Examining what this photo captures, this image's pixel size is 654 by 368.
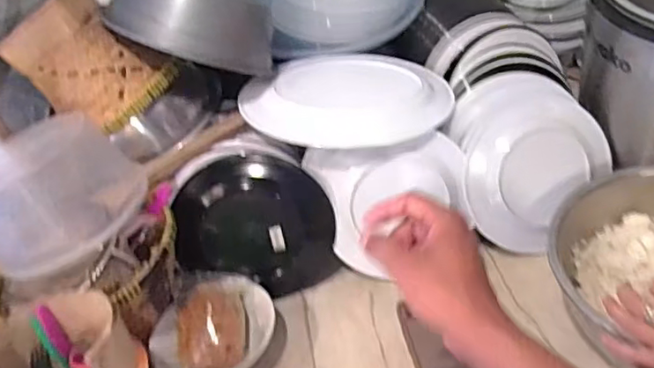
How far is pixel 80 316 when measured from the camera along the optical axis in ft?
2.241

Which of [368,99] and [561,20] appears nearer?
[368,99]

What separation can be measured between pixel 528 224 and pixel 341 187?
0.263 m

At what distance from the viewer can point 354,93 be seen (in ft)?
2.665

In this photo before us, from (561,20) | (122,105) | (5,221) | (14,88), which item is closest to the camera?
(5,221)

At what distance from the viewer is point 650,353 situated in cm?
52.1

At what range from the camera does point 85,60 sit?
2.517ft

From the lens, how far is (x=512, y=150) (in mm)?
789

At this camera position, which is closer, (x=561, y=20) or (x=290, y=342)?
(x=290, y=342)

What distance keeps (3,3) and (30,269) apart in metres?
0.387

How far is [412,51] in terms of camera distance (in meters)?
0.993

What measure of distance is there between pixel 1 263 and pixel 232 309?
0.269 meters

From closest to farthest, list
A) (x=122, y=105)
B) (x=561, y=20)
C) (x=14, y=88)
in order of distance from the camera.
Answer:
(x=122, y=105), (x=14, y=88), (x=561, y=20)

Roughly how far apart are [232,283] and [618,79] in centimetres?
58.7

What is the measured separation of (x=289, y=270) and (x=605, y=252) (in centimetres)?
42.4

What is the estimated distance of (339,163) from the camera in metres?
0.799

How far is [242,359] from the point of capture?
0.753 metres

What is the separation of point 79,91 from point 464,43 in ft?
1.854

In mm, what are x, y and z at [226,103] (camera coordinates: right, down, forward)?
(-146, -119, 876)

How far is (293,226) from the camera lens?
2.651ft

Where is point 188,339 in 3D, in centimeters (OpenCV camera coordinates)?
(-17.1, 19.4, 75.6)

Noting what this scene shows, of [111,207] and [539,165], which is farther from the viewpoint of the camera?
[539,165]

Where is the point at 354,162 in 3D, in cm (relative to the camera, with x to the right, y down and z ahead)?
(3.9, -3.0, 79.5)
